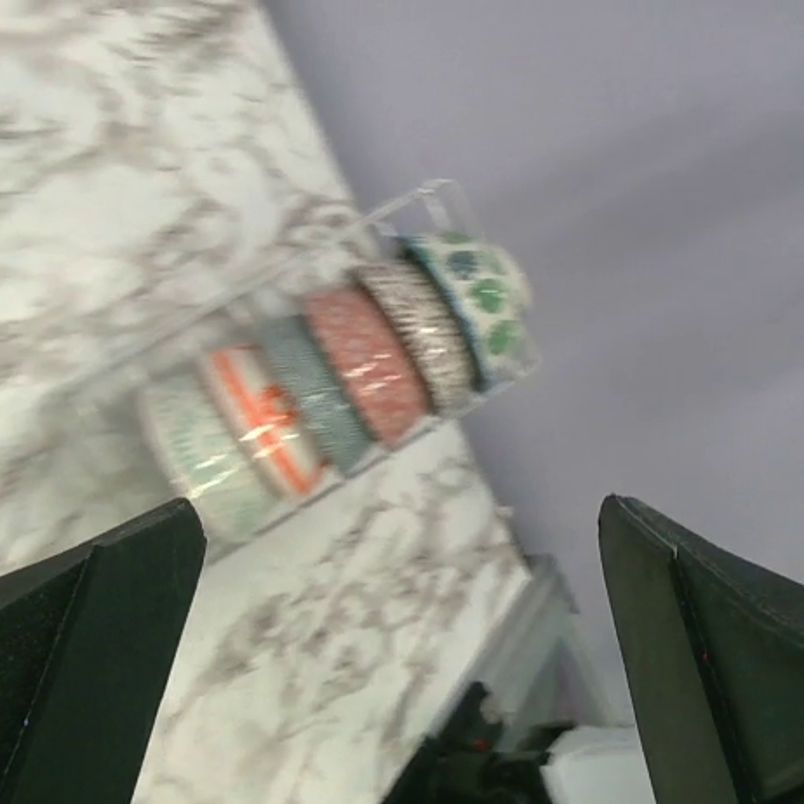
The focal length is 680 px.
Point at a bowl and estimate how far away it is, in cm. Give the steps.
Position in the image: (381, 381)
Endpoints: (327, 288), (409, 428)
Size in the image = √((409 - 327)² + (428 - 288)²) = 162 px
Real size ≈ 9.9 cm
Distance from the camera = focal length · real size / size in the image = 680 · 9.9 / 162 = 41.6 cm
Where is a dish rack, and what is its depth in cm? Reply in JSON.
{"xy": [100, 408], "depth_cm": 47.0}
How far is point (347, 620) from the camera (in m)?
0.604
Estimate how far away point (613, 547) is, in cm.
14.1
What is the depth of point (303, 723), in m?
0.552
